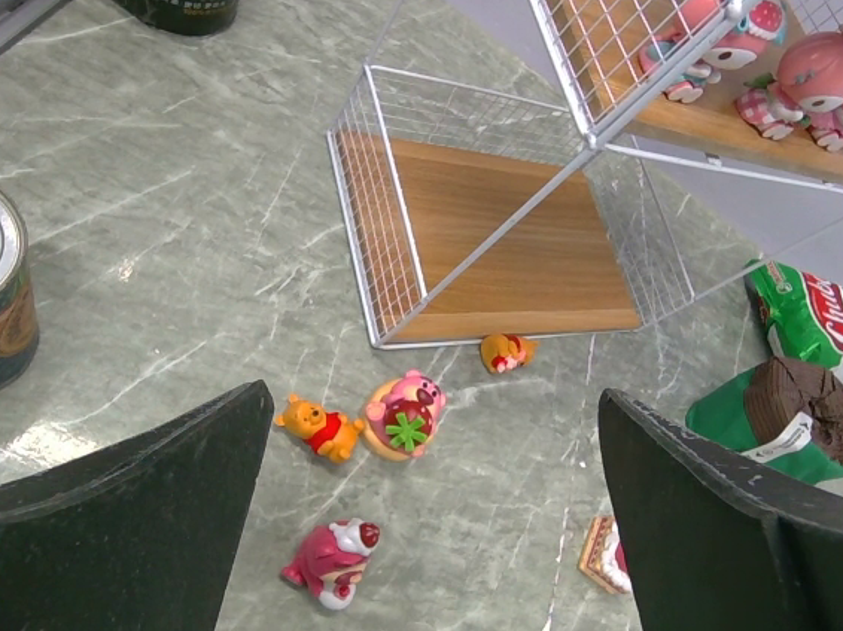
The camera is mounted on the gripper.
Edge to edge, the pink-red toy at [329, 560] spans 38 mm.
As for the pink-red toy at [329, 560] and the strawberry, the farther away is the strawberry.
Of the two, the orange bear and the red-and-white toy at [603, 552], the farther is the red-and-white toy.
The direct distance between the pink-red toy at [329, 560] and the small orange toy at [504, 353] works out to 215 mm.
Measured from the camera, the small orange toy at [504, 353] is 467 mm away.
